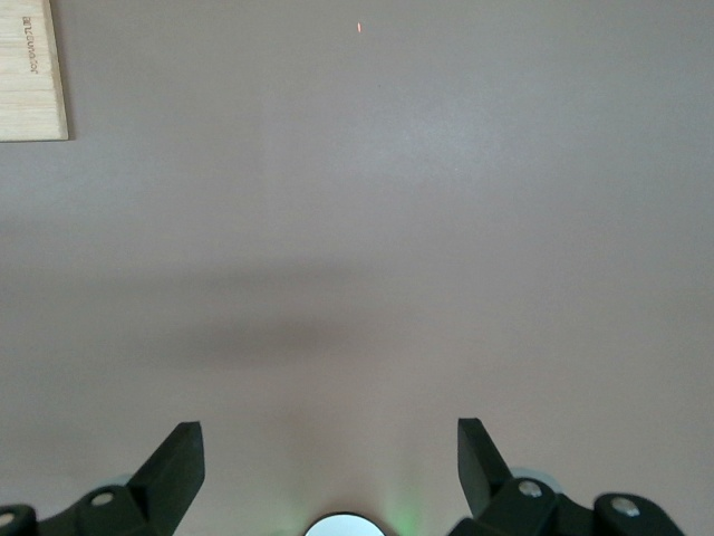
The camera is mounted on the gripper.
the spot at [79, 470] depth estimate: 700 mm
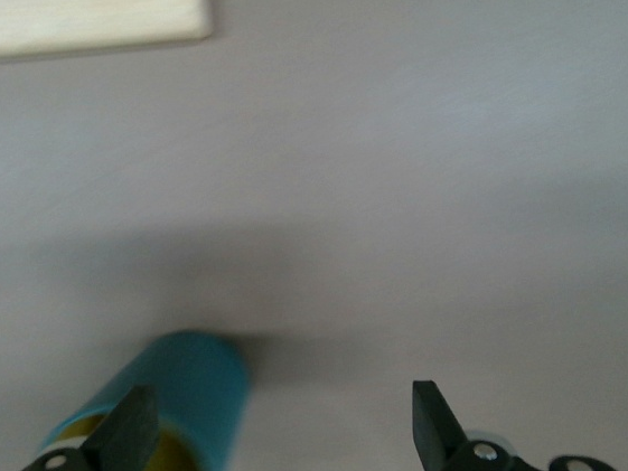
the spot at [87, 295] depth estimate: 266 mm
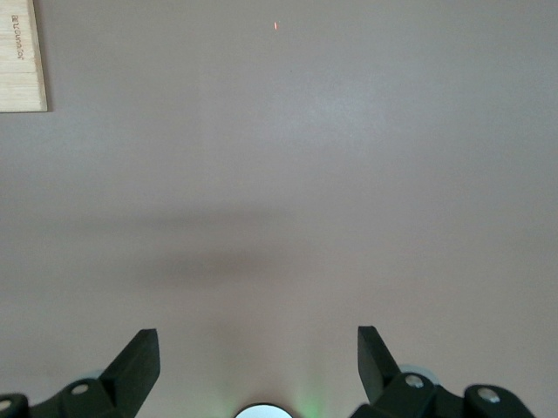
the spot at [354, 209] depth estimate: 630 mm
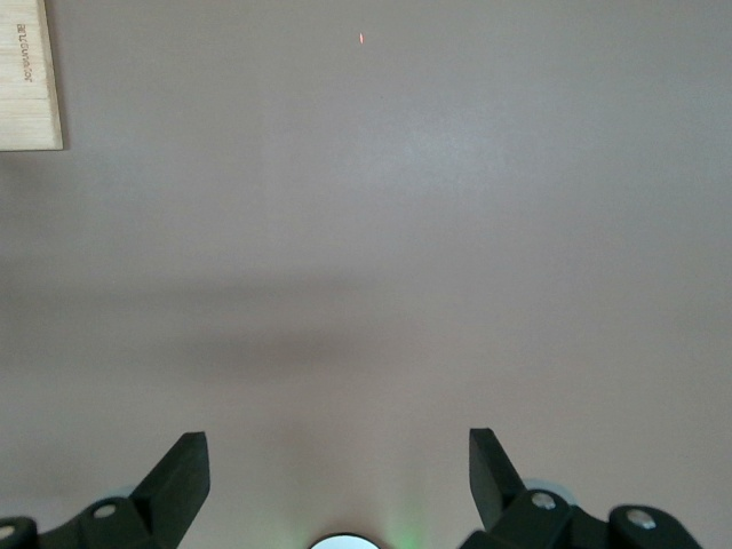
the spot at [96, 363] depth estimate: 656 mm
